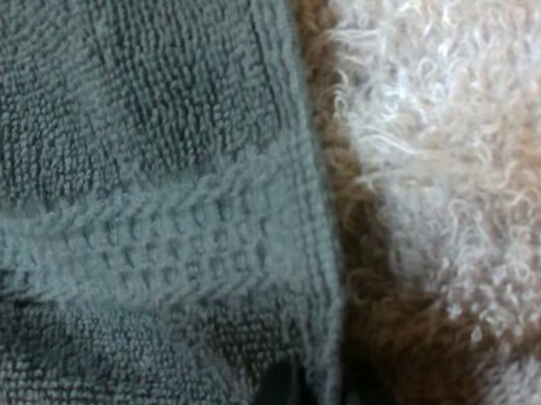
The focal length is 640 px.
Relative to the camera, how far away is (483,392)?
121mm

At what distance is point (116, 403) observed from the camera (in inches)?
5.33

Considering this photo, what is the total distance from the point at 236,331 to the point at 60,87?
0.202ft

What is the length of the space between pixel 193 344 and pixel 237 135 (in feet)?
0.137

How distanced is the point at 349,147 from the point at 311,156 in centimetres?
1.2

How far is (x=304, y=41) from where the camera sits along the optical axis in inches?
4.63

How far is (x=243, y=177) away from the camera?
0.396ft

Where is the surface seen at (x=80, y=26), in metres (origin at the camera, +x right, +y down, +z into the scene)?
(-0.038, -0.035, 0.129)

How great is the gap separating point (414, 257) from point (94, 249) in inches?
2.54

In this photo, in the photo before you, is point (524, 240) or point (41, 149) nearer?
point (524, 240)

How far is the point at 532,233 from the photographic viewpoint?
0.363 ft

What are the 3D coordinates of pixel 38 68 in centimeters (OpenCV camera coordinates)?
(-4.8, -2.8, 13.6)

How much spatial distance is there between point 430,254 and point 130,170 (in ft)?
0.200

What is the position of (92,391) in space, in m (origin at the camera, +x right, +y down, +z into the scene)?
(-0.038, 0.040, 0.137)

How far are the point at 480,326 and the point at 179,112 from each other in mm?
70

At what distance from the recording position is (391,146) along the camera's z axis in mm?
120

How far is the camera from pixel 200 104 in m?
0.122

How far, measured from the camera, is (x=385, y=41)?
0.384 ft

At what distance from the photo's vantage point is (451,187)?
11.7cm
